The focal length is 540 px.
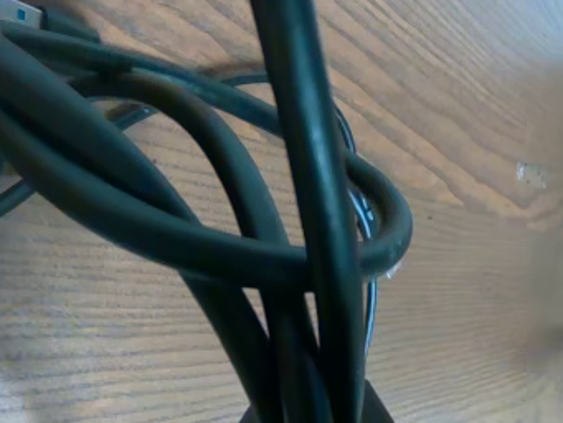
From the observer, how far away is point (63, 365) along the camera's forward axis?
164 millimetres

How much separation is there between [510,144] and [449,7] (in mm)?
146

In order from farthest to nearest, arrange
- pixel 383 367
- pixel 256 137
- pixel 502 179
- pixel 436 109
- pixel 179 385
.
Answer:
pixel 502 179
pixel 436 109
pixel 383 367
pixel 256 137
pixel 179 385

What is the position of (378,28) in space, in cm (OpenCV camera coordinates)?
(5.1, -9.4, 27.7)

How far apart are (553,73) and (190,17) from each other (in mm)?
441

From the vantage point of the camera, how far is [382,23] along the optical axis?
0.278 m

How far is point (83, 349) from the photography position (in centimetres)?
16.8

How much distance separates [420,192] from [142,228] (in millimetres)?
276

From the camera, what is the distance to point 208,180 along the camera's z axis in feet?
0.657

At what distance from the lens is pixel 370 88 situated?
27.3cm

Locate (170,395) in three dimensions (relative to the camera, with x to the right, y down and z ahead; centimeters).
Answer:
(-3.9, 6.6, 19.3)

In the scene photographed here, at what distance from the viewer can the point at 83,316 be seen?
168 millimetres

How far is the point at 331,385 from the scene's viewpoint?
0.216 ft

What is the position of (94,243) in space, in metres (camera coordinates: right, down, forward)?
(-0.057, 0.010, 0.169)

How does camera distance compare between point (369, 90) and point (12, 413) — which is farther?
point (369, 90)

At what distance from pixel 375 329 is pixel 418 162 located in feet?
0.332

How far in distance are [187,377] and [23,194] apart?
8.9 cm

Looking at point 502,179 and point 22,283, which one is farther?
point 502,179

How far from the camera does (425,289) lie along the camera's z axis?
1.091 feet

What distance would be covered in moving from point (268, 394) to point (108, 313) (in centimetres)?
11.9

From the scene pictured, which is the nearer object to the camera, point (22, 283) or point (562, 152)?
point (22, 283)

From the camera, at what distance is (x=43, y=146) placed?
64mm

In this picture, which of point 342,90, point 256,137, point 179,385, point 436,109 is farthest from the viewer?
point 436,109
